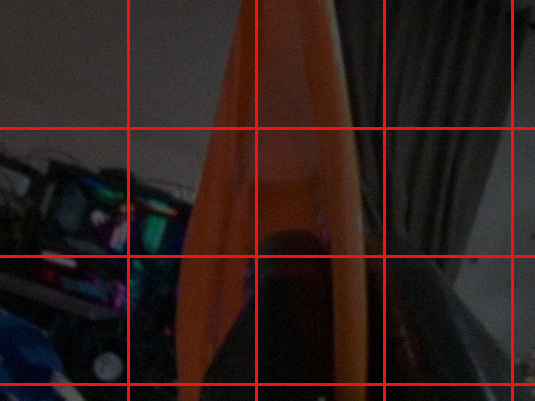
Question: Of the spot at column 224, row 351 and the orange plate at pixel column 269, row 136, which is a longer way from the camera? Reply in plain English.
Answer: The orange plate at pixel column 269, row 136 is farther.

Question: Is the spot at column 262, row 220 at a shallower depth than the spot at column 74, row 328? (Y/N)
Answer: Y

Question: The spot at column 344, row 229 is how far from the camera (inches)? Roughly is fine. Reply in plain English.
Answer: About 3 inches.

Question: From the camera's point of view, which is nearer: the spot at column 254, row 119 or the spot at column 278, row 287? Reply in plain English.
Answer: The spot at column 278, row 287 is the nearer one.

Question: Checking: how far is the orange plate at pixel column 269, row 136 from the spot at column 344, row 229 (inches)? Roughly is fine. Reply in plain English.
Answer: Straight line: 3 inches.

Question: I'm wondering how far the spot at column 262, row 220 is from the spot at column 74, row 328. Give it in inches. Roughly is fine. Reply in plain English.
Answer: That's roughly 37 inches.

